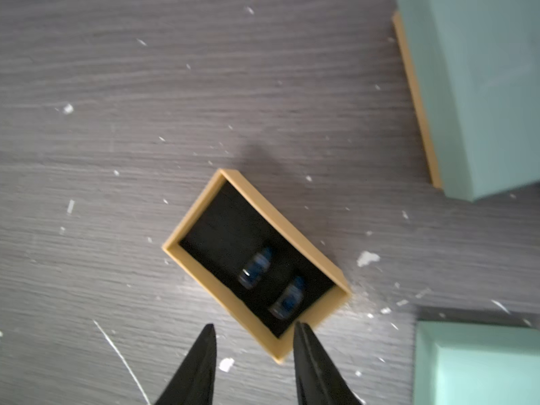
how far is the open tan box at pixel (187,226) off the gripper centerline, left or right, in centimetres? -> Seen from the wrist camera, the open tan box at pixel (187,226) is offset from the fingertips by 4 centimetres to the left.
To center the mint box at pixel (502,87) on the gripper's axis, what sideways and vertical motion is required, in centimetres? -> The alignment correction needed for the mint box at pixel (502,87) in the gripper frame is 8 centimetres to the right and 9 centimetres up.
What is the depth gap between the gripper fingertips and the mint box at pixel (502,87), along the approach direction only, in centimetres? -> Depth-wise, along the approach, the mint box at pixel (502,87) lies in front of the fingers by 2 centimetres.
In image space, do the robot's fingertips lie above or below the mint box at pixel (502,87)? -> In the photo, the robot's fingertips are below the mint box at pixel (502,87).
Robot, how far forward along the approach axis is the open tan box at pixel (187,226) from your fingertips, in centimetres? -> The approach-axis offset between the TCP and the open tan box at pixel (187,226) is 4 centimetres.
